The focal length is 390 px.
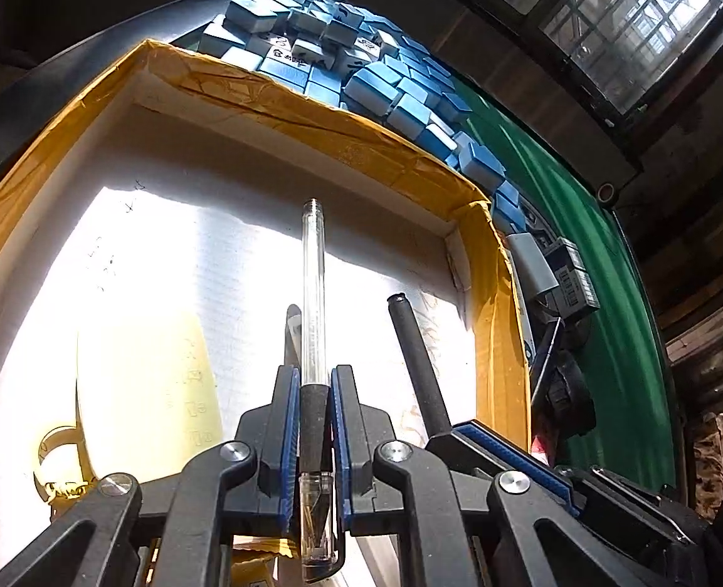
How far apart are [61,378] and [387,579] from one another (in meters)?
0.149

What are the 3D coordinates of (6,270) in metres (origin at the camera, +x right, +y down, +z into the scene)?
(-0.131, -0.007, 0.099)

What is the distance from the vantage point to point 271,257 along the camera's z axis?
6.85 inches

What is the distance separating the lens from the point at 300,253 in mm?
184

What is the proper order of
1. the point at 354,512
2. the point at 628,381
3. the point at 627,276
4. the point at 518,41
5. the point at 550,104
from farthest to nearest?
the point at 550,104 → the point at 518,41 → the point at 627,276 → the point at 628,381 → the point at 354,512

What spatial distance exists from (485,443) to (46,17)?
189.7 centimetres

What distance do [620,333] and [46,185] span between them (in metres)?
0.582

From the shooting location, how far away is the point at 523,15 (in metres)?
1.064

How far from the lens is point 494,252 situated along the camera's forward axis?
0.209 meters

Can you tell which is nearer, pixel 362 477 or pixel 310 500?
pixel 362 477

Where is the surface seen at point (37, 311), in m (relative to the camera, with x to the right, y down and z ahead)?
(-0.117, 0.008, 0.105)

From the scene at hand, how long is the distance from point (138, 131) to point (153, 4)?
137.4cm

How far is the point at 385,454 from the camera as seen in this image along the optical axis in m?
0.081

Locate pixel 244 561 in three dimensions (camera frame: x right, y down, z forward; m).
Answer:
(-0.031, 0.080, 0.091)

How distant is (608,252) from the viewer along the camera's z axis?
57.2cm

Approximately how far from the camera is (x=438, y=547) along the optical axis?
2.17 inches

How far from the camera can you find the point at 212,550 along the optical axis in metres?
0.051

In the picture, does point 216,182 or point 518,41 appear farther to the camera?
point 518,41

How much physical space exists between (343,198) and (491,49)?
1268 millimetres

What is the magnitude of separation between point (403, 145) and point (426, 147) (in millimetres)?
114

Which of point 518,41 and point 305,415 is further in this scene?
point 518,41

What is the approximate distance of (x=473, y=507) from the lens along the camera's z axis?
0.069 metres

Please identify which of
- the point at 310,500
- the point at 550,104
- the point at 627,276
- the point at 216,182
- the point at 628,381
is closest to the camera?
the point at 310,500
